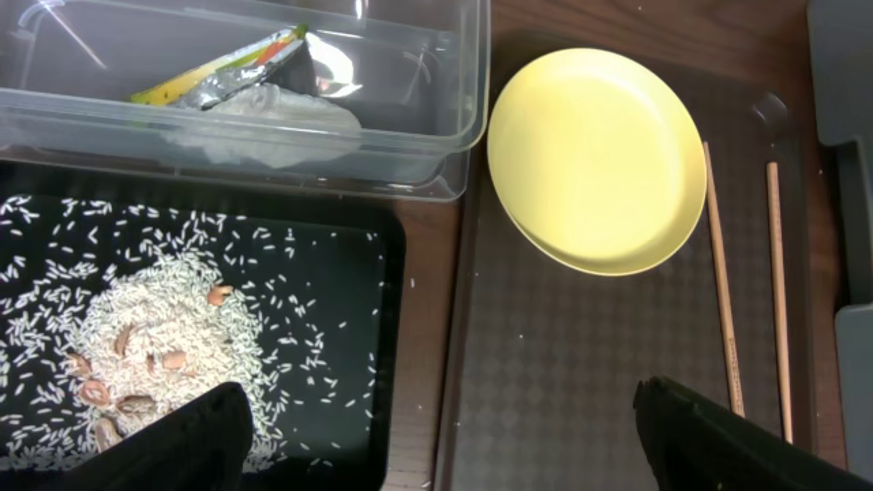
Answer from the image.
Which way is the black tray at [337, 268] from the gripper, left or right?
Left.

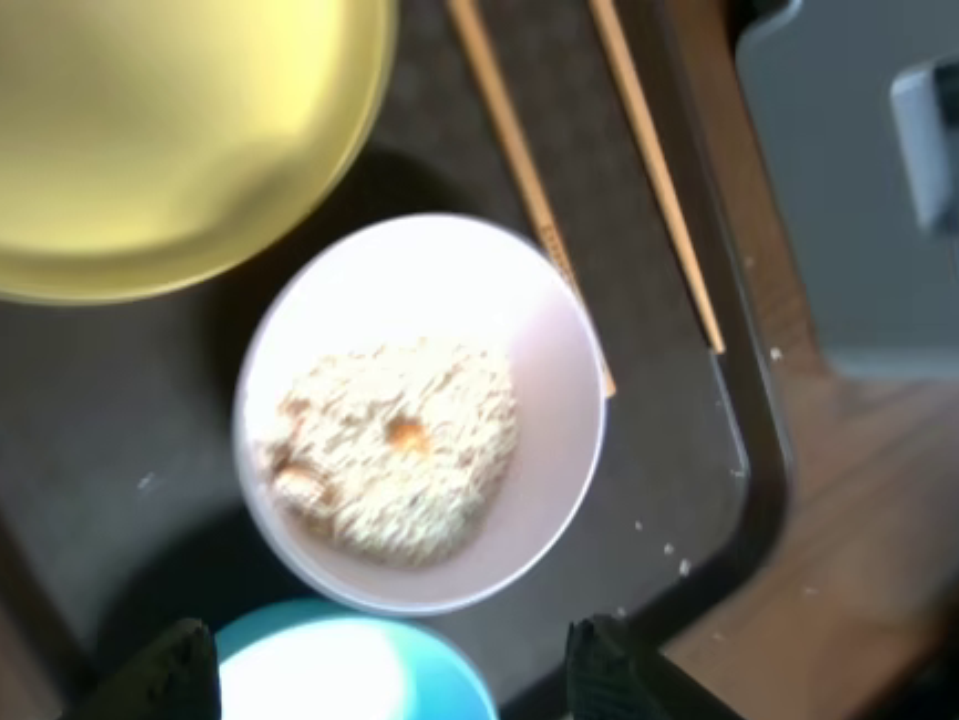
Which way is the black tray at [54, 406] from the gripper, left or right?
Left.

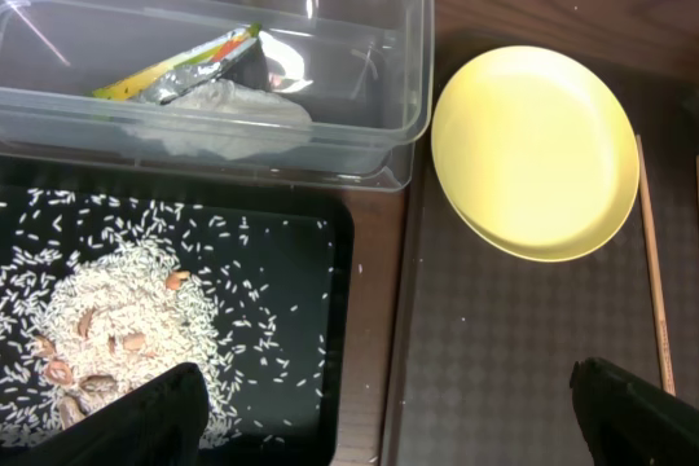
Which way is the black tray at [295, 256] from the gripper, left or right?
Left.

